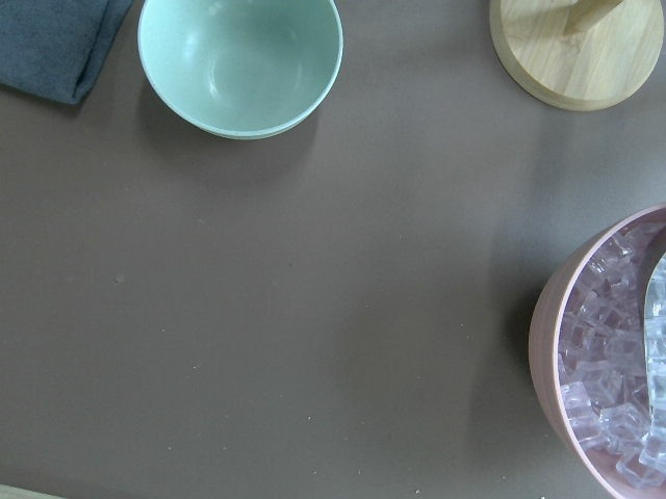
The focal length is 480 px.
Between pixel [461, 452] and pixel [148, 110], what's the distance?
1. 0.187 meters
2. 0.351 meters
2
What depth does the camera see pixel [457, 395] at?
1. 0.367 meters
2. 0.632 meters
1
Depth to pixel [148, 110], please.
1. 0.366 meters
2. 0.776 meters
1
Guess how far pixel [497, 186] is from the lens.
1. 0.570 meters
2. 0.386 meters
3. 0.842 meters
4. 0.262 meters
2
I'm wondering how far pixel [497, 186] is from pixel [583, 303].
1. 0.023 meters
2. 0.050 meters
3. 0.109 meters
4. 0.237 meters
3
